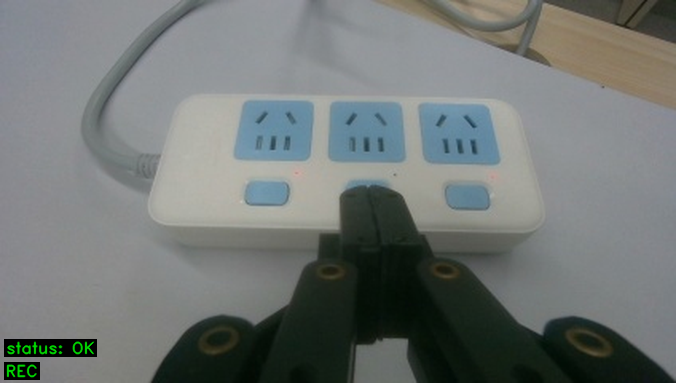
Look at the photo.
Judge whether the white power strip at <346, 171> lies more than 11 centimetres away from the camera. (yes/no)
Yes.
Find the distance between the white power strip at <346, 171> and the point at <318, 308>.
9.3 centimetres.
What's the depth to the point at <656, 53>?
25.7 centimetres.
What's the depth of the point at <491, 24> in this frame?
25.2 centimetres.
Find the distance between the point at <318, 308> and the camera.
6.2 centimetres.
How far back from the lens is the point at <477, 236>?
14.3 centimetres.
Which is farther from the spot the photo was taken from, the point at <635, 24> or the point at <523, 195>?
The point at <635, 24>.
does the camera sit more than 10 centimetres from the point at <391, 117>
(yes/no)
Yes.
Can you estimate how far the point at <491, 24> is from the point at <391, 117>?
15.4 centimetres.
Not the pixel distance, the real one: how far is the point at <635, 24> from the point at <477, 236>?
146.5 centimetres.
